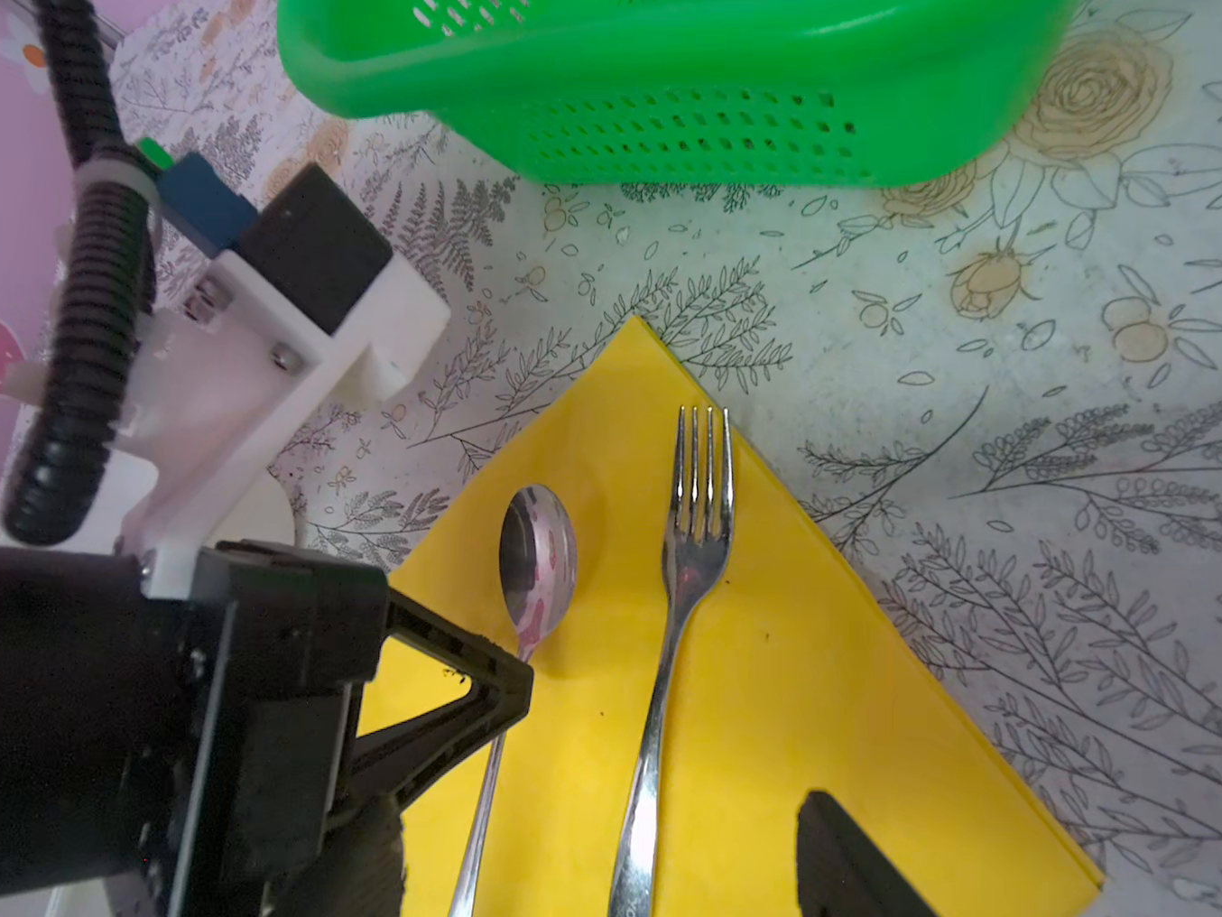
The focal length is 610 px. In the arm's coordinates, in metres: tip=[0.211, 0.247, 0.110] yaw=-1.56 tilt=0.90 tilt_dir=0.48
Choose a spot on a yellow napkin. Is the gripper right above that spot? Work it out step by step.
Yellow napkin: at (804, 703)
Going straight down, the gripper lands at: (757, 764)
Error right in the picture ≈ 0.014 m
Error up in the picture ≈ 0.016 m
Picture right, in the arm's axes = (cos(yaw), sin(yaw)) = (cos(-1.56), sin(-1.56)) = (0.011, -1.000)
Picture up, in the arm's axes = (-sin(yaw), cos(yaw)) = (1.000, 0.011)
Move = error right × picture right + error up × picture up = 0.014 × (0.011, -1.000) + 0.016 × (1.000, 0.011) = (0.016, -0.014) m
Target = tip + move = (0.211, 0.247) + (0.016, -0.014) = (0.227, 0.233) m
Distance to move = √(0.016² + (-0.014)²) = 0.021 m
Lined up (within 0.02 m)? 0.021 ≥ 0.02, so no
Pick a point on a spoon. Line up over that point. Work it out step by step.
Spoon: at (540, 552)
Going straight down, the gripper lands at: (757, 764)
Error right in the picture ≈ -0.053 m
Error up in the picture ≈ 0.058 m
Picture right, in the arm's axes = (cos(yaw), sin(yaw)) = (cos(-1.56), sin(-1.56)) = (0.011, -1.000)
Picture up, in the arm's axes = (-sin(yaw), cos(yaw)) = (1.000, 0.011)
Move = error right × picture right + error up × picture up = -0.053 × (0.011, -1.000) + 0.058 × (1.000, 0.011) = (0.057, 0.054) m
Target = tip + move = (0.211, 0.247) + (0.057, 0.054) = (0.268, 0.301) m
Distance to move = √(0.057² + 0.054²) = 0.079 m
Lined up before the move (within 0.02 m)? 0.079 ≥ 0.02, so no
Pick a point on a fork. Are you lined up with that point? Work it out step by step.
Fork: at (702, 523)
Going straight down, the gripper lands at: (757, 764)
Error right in the picture ≈ -0.011 m
Error up in the picture ≈ 0.067 m
Picture right, in the arm's axes = (cos(yaw), sin(yaw)) = (cos(-1.56), sin(-1.56)) = (0.011, -1.000)
Picture up, in the arm's axes = (-sin(yaw), cos(yaw)) = (1.000, 0.011)
Move = error right × picture right + error up × picture up = -0.011 × (0.011, -1.000) + 0.067 × (1.000, 0.011) = (0.067, 0.012) m
Target = tip + move = (0.211, 0.247) + (0.067, 0.012) = (0.278, 0.259) m
Distance to move = √(0.067² + 0.012²) = 0.068 m
Lined up (within 0.02 m)? 0.068 ≥ 0.02, so no
